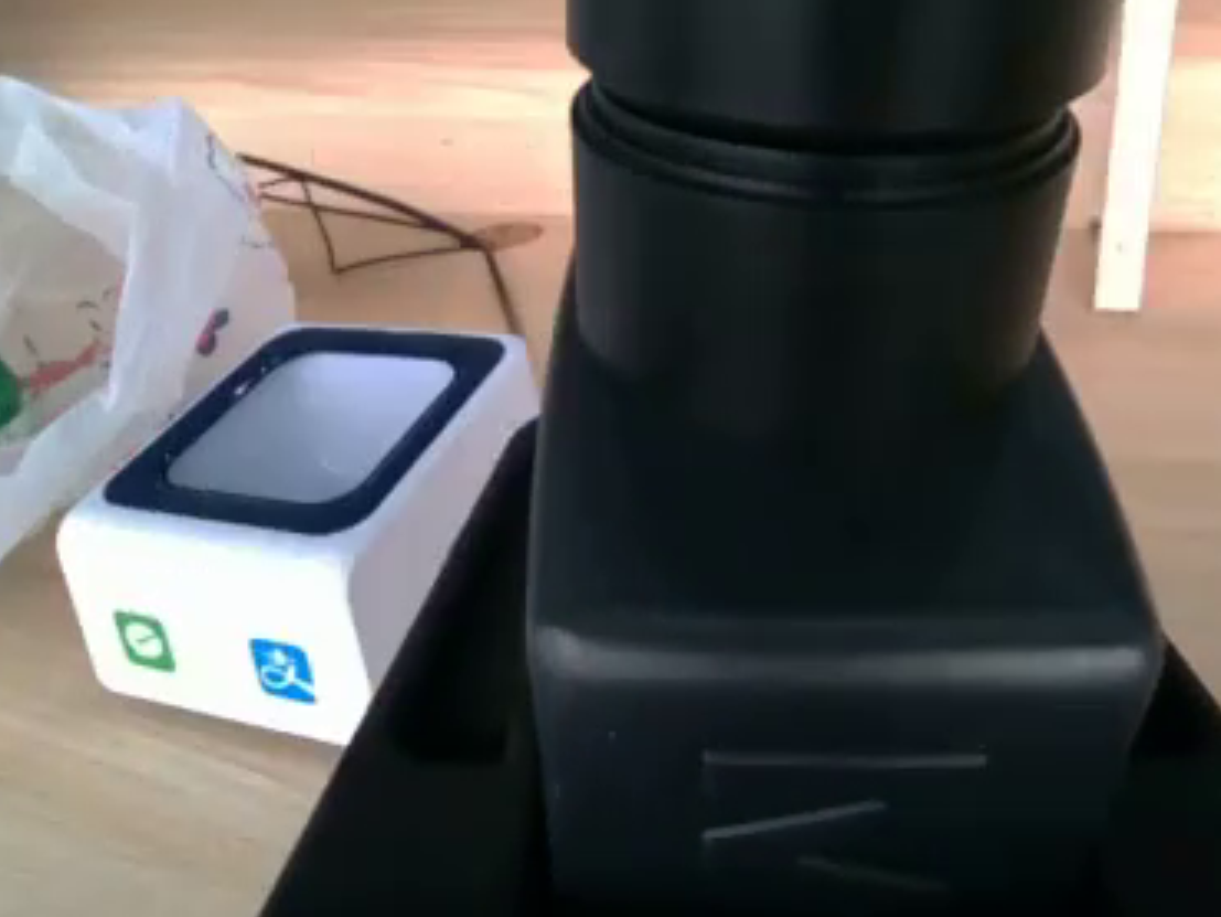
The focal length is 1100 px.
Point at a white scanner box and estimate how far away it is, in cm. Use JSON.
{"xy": [256, 547], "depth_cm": 26.7}
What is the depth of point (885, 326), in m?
0.069
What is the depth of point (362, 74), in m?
0.679
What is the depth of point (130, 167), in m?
0.496
